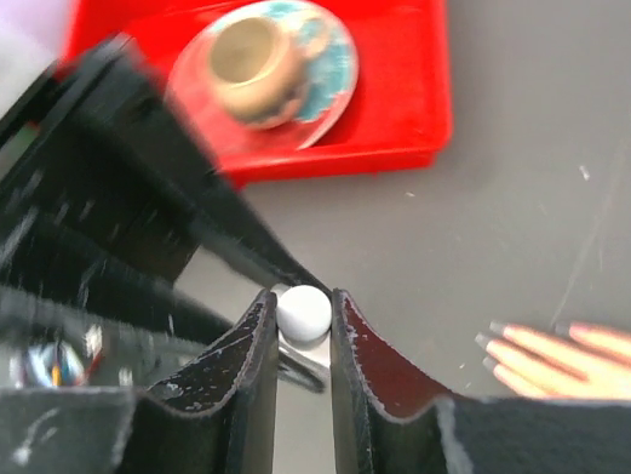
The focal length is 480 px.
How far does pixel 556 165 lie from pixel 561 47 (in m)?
0.132

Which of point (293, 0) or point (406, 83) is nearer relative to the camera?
point (406, 83)

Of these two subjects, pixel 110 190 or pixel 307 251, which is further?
pixel 307 251

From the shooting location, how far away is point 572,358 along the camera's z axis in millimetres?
373

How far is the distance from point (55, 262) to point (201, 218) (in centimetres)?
4.7

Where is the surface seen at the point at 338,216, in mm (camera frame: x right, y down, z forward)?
(24, -21, 486)

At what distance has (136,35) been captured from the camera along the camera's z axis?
0.638m

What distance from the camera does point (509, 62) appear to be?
48.8cm

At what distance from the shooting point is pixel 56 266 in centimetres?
12.4

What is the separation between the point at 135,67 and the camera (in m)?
0.132

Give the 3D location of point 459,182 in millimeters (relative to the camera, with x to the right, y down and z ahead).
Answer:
(141, -54, 464)

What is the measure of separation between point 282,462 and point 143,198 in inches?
13.66

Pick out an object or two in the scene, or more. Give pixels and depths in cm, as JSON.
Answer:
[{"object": "brown cup", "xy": [252, 55], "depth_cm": 48.4}, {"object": "patterned plate", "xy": [325, 67], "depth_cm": 51.7}]

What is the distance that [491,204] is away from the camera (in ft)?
1.474

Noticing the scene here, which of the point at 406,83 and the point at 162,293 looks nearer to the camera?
the point at 162,293

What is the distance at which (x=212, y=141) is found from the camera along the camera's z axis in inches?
20.92

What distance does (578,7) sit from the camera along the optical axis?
1.593 feet

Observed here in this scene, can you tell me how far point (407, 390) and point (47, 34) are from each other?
2.291 feet
